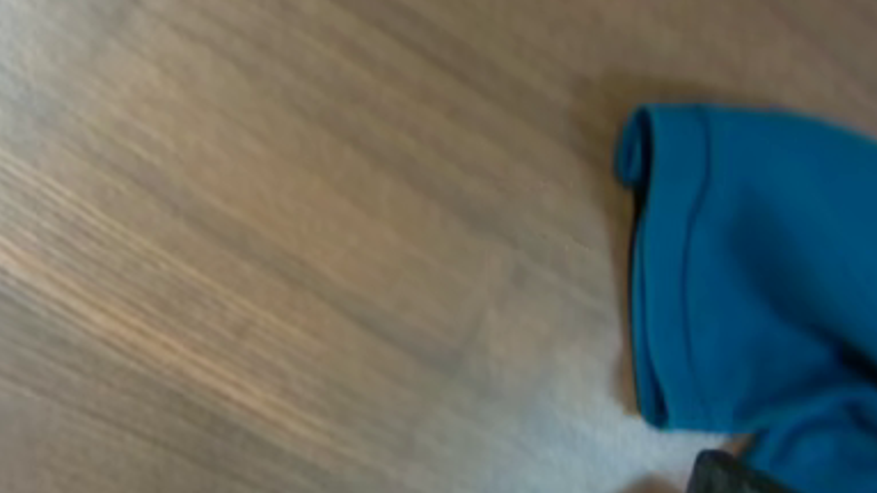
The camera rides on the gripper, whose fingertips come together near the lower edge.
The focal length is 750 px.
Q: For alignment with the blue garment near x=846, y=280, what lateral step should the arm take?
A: Right by 0.204 m
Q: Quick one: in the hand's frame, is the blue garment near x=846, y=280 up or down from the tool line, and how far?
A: Down by 0.076 m
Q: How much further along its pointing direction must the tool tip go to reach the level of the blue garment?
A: 0.181 m
